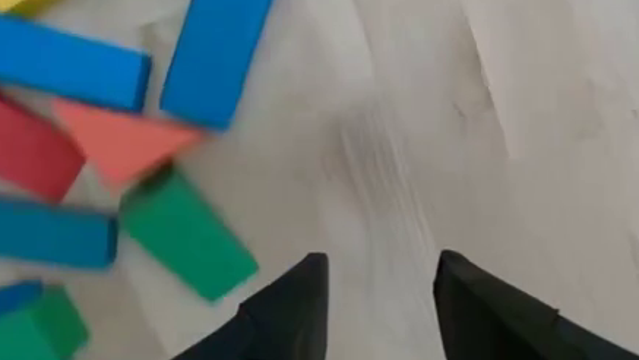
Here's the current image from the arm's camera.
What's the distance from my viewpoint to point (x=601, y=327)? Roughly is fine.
It's about 233 mm away.

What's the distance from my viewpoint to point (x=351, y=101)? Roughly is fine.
It's about 214 mm away.

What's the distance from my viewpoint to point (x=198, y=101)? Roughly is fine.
It's about 199 mm away.

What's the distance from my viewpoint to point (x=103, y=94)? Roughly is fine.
It's about 196 mm away.

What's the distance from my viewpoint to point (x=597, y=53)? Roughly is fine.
It's about 214 mm away.

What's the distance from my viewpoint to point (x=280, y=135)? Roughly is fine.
It's about 215 mm away.

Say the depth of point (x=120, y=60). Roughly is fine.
196 mm.

